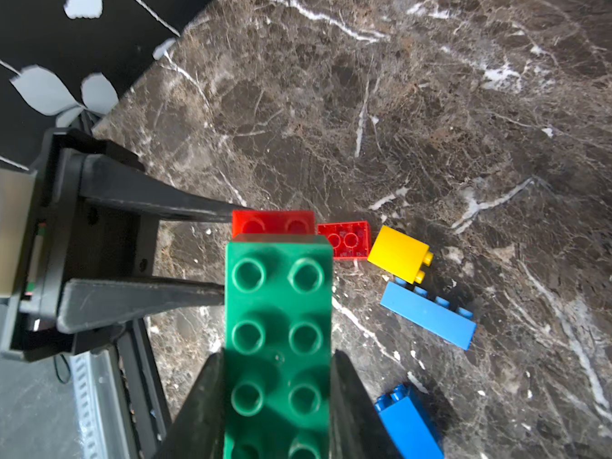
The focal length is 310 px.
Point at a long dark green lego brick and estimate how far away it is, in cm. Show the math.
Location: (278, 268)
Edge pixels: (225, 346), (330, 347)
Size in pixels = √((330 − 225)² + (347 − 346)²) = 105 px
Real size ≈ 3.0 cm
Distance = focal length × real size / size in pixels = 310 × 3.0 / 105 = 8.9 cm
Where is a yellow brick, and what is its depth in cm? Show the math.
Location: (399, 255)
Edge pixels: (392, 273), (410, 237)
Size in pixels = √((410 − 392)² + (273 − 237)²) = 40 px
Real size ≈ 3.1 cm
Distance = focal length × real size / size in pixels = 310 × 3.1 / 40 = 24.0 cm
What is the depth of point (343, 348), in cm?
28.0
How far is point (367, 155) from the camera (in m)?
0.318
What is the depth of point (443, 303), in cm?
23.2
